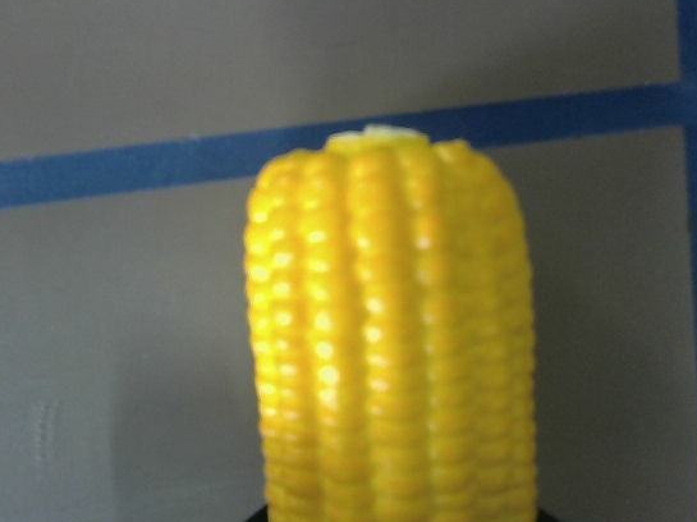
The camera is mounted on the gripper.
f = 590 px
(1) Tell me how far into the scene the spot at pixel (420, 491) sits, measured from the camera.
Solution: It's about 9.5 cm away.
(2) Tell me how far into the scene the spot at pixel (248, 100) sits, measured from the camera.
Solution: It's about 13.2 cm away.
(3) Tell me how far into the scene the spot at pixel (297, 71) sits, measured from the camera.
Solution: It's about 13.2 cm away.
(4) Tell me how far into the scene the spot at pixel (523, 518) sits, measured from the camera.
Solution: It's about 10.2 cm away.
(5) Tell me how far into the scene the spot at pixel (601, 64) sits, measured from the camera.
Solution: It's about 13.9 cm away.
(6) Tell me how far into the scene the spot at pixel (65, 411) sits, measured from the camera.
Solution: It's about 13.7 cm away.
